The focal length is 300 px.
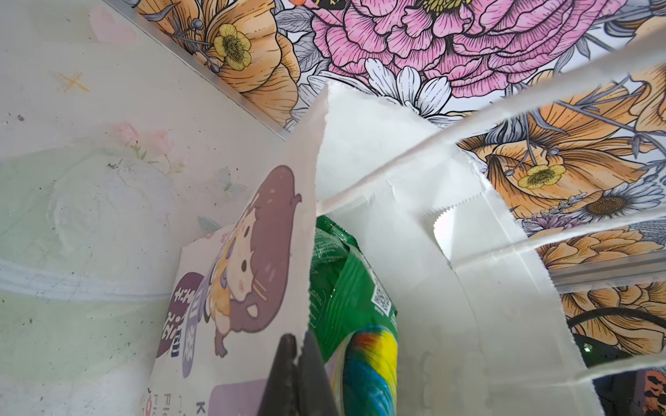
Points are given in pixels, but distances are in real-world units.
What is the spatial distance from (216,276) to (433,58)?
1.252 feet

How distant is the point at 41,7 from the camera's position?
26.8cm

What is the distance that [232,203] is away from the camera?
1.212 feet

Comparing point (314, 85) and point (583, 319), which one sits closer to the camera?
point (314, 85)

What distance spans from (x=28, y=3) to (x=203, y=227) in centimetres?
28.8

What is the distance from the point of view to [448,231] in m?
0.228

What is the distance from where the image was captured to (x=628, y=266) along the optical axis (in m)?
0.702

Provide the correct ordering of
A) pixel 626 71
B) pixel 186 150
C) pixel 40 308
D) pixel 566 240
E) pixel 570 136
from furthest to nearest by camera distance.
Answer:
pixel 566 240 > pixel 570 136 > pixel 626 71 > pixel 186 150 > pixel 40 308

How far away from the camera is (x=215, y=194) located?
354 millimetres

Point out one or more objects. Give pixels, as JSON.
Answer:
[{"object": "green packet", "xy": [343, 294]}]

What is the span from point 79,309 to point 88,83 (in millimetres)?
219

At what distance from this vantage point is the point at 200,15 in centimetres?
36.9

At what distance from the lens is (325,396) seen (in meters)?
0.072

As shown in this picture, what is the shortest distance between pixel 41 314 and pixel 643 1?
0.634 m

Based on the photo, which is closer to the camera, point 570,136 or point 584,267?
point 570,136

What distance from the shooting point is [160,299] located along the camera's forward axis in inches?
10.93

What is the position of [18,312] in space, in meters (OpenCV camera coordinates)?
(-0.239, 0.075, 0.203)

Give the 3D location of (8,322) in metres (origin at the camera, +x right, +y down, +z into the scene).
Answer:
(-0.241, 0.080, 0.199)
